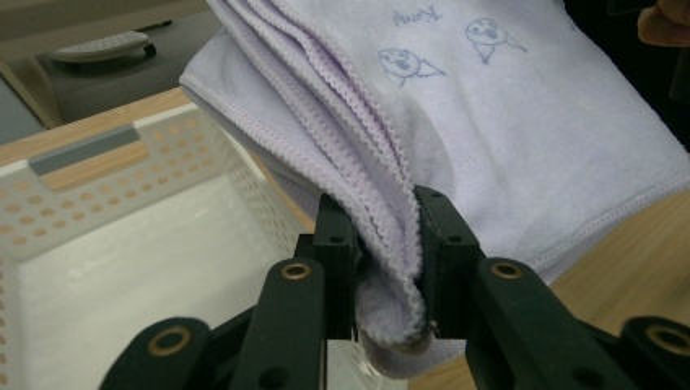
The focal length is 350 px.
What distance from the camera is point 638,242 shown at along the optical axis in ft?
1.02

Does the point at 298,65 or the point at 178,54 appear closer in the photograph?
the point at 298,65

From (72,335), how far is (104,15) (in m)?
1.27

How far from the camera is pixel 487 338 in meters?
0.07

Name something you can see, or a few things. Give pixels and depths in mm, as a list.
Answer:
- stacked lilac-edged layers (383, 220): 90 mm
- basket (122, 213): 334 mm

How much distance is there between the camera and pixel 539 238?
114 mm

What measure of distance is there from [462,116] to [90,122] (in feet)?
1.57

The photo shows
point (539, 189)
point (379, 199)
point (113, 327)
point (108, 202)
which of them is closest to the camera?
point (379, 199)

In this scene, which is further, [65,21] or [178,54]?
[178,54]

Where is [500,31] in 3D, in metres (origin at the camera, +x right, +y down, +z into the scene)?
(0.075, -0.080, 0.171)

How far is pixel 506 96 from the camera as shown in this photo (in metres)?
0.15

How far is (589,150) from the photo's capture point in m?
0.14

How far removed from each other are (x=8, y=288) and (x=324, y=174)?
0.33 metres

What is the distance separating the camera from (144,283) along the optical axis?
292mm

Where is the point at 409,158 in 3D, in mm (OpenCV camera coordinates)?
(19, -11, 106)

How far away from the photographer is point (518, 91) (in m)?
0.15

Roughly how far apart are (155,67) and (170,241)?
5.295 feet

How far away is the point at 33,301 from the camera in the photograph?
282 mm
